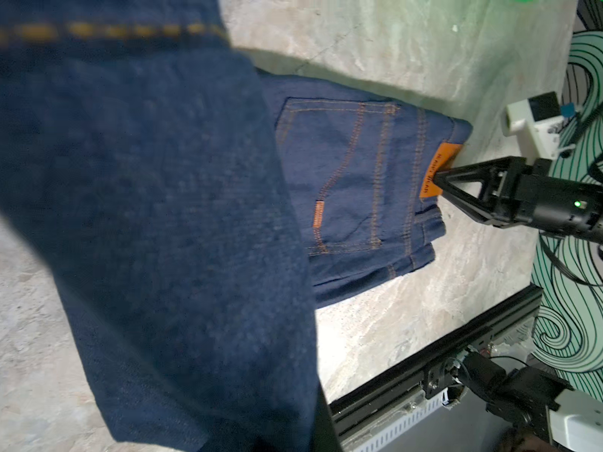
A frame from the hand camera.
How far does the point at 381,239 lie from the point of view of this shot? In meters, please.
About 0.312 meters from the camera.
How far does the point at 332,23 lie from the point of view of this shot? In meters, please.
About 0.262 meters from the camera.
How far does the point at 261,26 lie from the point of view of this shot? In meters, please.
About 0.231 meters from the camera.
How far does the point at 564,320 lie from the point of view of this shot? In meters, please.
About 0.616 meters from the camera.
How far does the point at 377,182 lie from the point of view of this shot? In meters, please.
About 0.289 meters from the camera.
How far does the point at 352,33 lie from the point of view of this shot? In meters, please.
About 0.274 meters from the camera.
